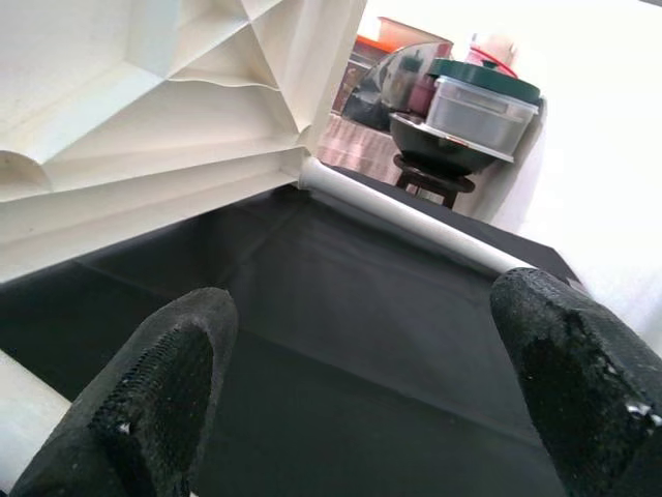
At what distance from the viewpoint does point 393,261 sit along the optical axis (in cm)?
57.7

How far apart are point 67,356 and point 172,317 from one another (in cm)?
22.3

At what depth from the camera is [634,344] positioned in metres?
0.066

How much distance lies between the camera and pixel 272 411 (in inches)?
10.80

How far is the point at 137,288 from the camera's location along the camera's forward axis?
332mm

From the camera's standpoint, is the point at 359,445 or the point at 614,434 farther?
the point at 359,445

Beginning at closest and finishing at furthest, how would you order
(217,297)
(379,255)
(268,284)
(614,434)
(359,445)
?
1. (614,434)
2. (217,297)
3. (359,445)
4. (268,284)
5. (379,255)

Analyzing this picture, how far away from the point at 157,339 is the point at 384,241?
56.8 cm

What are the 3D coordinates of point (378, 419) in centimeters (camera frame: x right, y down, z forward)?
(3.2, 12.4, 29.7)

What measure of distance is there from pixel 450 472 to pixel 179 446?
261 mm

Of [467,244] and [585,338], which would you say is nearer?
[585,338]

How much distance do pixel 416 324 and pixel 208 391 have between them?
0.376 metres

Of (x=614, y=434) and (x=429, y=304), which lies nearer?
(x=614, y=434)

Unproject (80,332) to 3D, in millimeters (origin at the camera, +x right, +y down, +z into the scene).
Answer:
(-164, 58, 271)

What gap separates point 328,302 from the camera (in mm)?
422

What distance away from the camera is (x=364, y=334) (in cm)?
38.8

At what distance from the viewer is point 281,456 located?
0.246 meters

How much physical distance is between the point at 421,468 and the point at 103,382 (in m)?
0.261

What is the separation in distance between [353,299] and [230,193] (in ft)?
0.707

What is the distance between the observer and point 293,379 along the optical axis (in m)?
0.307

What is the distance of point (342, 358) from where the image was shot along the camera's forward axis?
34.7 cm

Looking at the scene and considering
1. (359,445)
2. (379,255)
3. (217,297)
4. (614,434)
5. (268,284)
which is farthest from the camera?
(379,255)

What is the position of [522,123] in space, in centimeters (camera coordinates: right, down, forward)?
(62.0, -39.1, 137.2)
